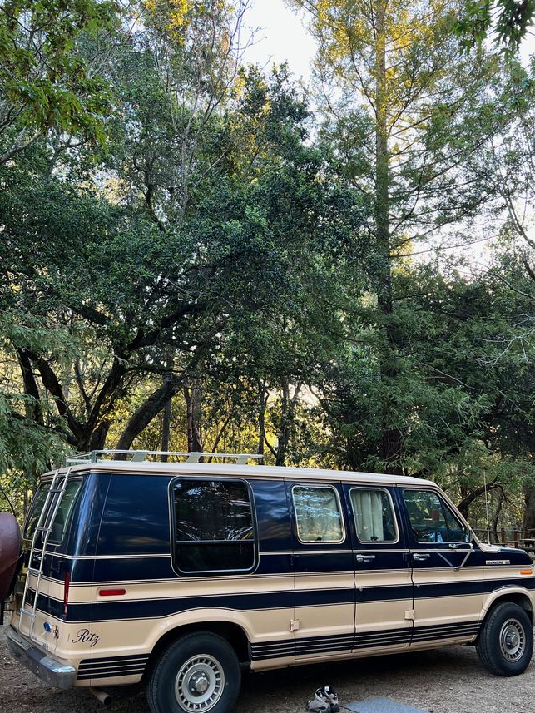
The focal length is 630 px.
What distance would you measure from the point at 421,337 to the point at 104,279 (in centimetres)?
818

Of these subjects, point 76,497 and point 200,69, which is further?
point 200,69

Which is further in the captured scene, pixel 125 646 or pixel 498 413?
pixel 498 413

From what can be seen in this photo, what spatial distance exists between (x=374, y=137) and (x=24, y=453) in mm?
12505

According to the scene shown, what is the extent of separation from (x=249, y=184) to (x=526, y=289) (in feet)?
24.5

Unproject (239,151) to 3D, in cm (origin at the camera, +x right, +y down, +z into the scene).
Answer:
(-64, -458, 1436)

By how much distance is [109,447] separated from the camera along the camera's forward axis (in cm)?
2260

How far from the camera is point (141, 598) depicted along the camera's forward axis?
15.4ft

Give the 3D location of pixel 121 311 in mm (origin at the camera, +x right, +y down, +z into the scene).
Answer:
(-2695, -826, 11717)

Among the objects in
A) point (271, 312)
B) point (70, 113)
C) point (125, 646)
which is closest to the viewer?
point (125, 646)

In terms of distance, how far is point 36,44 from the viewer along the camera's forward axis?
401 inches

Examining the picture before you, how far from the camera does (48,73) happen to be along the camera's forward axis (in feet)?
22.0

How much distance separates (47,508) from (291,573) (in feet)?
7.17

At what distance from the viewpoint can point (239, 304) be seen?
1214 cm

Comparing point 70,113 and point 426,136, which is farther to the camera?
point 426,136

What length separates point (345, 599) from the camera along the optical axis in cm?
572

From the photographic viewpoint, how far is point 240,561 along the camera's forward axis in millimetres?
5255

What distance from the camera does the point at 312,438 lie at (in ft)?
53.0

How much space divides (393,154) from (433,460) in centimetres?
765

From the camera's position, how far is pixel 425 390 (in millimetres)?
13479

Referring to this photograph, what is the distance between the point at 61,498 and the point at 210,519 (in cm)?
123

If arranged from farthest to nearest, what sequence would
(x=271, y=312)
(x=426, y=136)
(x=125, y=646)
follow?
(x=426, y=136) > (x=271, y=312) > (x=125, y=646)

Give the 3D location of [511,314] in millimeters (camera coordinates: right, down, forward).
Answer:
(6128, -1036, 16000)
